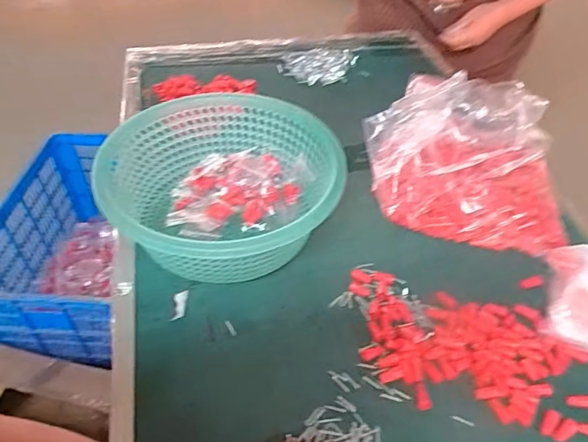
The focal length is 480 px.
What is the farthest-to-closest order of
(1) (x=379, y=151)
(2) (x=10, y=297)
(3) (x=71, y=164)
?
(3) (x=71, y=164) → (2) (x=10, y=297) → (1) (x=379, y=151)

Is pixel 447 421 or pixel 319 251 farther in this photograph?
pixel 319 251

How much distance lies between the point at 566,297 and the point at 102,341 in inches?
40.83

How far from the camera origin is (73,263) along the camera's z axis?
148.8 centimetres

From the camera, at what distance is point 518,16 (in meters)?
1.092

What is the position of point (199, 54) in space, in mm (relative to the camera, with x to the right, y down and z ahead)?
(-187, -329, 951)

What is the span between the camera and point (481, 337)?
0.489 meters

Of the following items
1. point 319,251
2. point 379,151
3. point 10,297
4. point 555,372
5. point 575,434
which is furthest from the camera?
point 10,297

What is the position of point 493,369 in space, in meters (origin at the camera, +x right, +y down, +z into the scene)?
(0.195, 0.145, 0.471)

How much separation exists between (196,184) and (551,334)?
0.457 meters

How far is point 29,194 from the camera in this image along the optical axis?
138.6 centimetres

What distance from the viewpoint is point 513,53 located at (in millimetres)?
1196

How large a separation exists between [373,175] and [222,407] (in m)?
0.367

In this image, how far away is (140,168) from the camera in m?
0.615

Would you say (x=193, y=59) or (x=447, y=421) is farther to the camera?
(x=193, y=59)

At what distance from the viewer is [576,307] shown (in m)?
0.496

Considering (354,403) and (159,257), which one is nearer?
(354,403)

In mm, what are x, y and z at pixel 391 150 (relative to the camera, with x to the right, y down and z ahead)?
(132, -95, 652)

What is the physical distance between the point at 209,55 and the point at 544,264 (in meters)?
0.710

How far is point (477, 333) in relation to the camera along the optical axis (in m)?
0.496

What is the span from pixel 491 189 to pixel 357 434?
1.143 ft

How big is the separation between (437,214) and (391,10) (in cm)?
71.9

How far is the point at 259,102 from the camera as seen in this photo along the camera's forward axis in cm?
64.4
